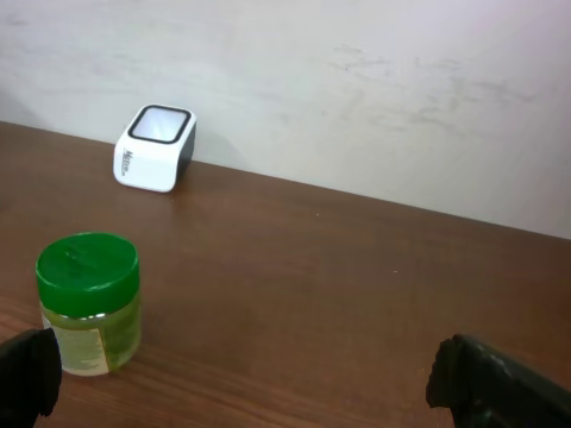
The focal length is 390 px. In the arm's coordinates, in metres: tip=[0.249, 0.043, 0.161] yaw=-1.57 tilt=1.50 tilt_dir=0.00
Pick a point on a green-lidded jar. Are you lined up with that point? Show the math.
Green-lidded jar: pixel (88, 302)
Where the gripper would land, going straight down: below the image
Gap right in the image ≈ -0.086 m
Gap up in the image ≈ 0.117 m
Image right, in the arm's axes = (cos(yaw), sin(yaw)) = (cos(-1.57), sin(-1.57)) = (0.001, -1.000)
Image up, in the arm's axes = (-sin(yaw), cos(yaw)) = (1.000, 0.001)
Move = gap right × image right + gap up × image up = -0.086 × (0.001, -1.000) + 0.117 × (1.000, 0.001) = (0.117, 0.086) m
Target = tip + move = (0.249, 0.043) + (0.117, 0.086) = (0.366, 0.129) m
Distance to move = √(0.117² + 0.086²) = 0.145 m
Lined up (within 0.02 m)? 0.145 ≥ 0.02, so no
